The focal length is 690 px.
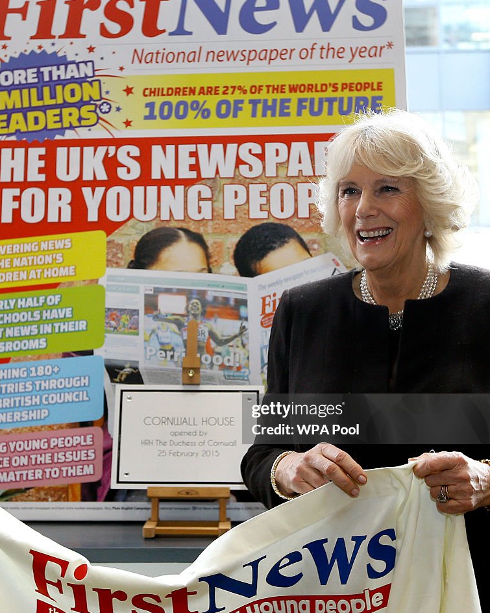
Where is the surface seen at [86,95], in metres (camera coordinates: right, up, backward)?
(-0.59, 0.79, -2.57)

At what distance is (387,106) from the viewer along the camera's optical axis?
8.20 ft

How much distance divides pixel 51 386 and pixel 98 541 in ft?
1.93

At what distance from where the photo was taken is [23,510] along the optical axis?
94.8 inches

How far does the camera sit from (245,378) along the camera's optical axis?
2.42m

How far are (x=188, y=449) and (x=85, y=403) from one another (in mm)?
411

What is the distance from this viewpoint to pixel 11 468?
2.42 metres

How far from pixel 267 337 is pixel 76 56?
1.27m

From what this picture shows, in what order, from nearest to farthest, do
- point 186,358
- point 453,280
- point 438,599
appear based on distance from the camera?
1. point 438,599
2. point 453,280
3. point 186,358

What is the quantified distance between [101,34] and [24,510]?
1753mm

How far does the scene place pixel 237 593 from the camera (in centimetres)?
120

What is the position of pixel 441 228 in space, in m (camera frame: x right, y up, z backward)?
(0.42, 0.17, -1.46)

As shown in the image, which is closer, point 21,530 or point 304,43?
point 21,530

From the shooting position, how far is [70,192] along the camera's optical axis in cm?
253

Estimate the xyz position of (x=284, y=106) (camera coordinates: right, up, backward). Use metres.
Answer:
(0.15, 0.74, -2.54)

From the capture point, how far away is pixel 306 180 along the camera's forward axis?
8.24ft

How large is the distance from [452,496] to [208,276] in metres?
1.47

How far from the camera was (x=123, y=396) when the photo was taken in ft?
7.74

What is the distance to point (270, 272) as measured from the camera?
2473 millimetres

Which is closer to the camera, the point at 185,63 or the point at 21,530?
the point at 21,530

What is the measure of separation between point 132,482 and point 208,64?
5.02 feet

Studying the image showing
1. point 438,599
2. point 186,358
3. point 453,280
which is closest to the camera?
point 438,599

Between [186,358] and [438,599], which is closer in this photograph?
[438,599]
